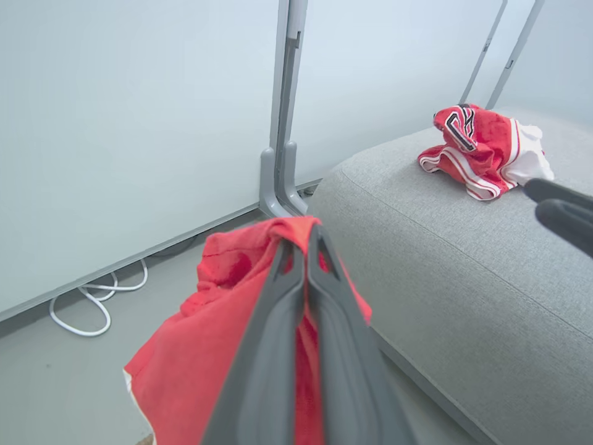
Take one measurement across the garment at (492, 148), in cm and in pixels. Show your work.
Actual span: about 12.8 cm
Edge pixels: (475, 197), (504, 116)
Span in the image = sqrt((504 - 475)^2 + (197 - 116)^2) = 86 px
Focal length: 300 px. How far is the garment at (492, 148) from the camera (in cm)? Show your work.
Depth = focal length * actual span / span in the image = 300 * 12.8 / 86 = 44.7 cm
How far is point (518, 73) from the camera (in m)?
1.327
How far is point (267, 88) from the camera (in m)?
0.667
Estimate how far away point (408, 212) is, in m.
0.454
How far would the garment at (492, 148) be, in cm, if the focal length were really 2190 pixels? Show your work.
Depth = focal length * actual span / span in the image = 2190 * 12.8 / 86 = 326.0 cm
